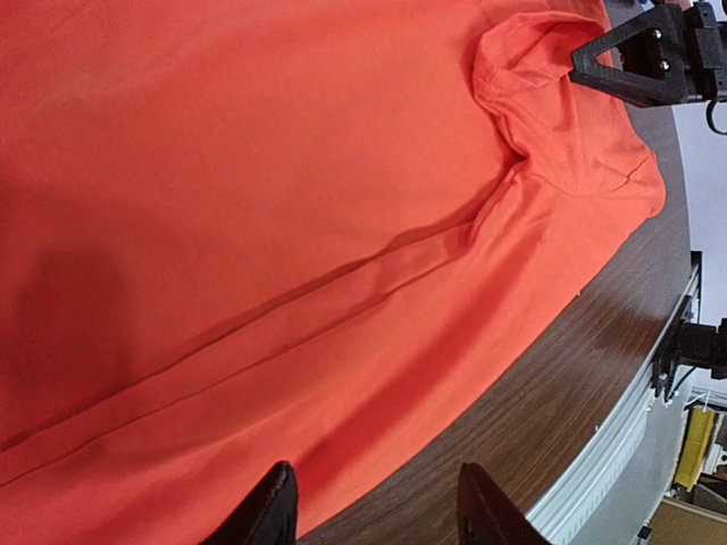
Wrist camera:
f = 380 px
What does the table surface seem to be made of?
Dark brown wood
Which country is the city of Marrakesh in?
Marrakesh is in Morocco.
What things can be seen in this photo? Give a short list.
Cloth, a tabletop, black gripper fingers, a metal rail
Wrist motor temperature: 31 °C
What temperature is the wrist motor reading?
31 °C
Compute the depth of the surface at (x=163, y=43) in camera coordinates. Round it.
10 cm
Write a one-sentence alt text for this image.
A black robot gripper holds the far end of a red-orange cloth spread over a dark wooden table.
